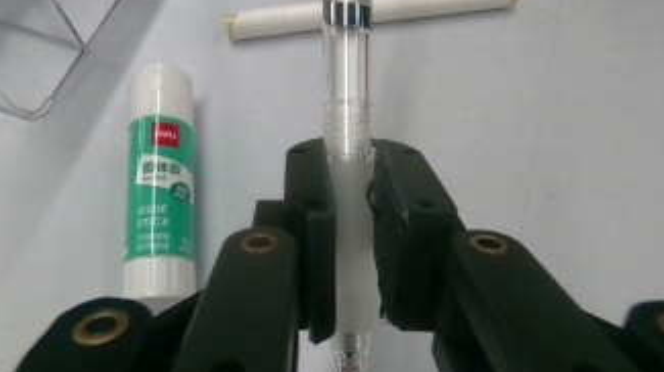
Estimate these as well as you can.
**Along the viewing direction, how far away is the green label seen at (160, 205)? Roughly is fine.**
Approx. 0.16 m.

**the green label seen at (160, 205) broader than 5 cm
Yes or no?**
No.

